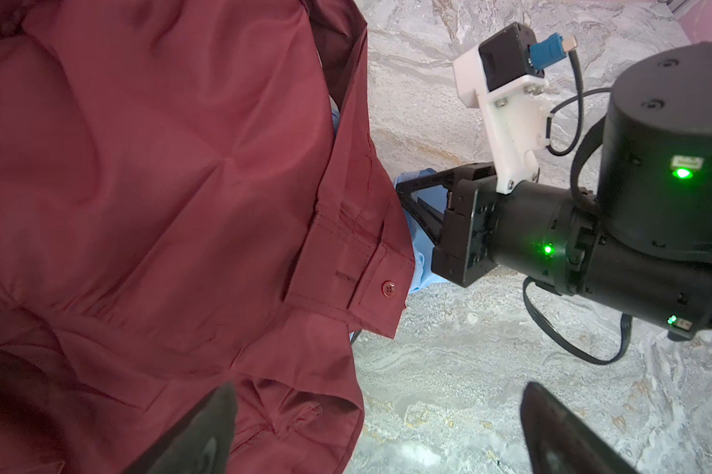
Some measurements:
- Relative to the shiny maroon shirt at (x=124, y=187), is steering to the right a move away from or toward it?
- Away from.
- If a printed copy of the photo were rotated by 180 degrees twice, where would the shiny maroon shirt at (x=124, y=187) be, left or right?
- Left.
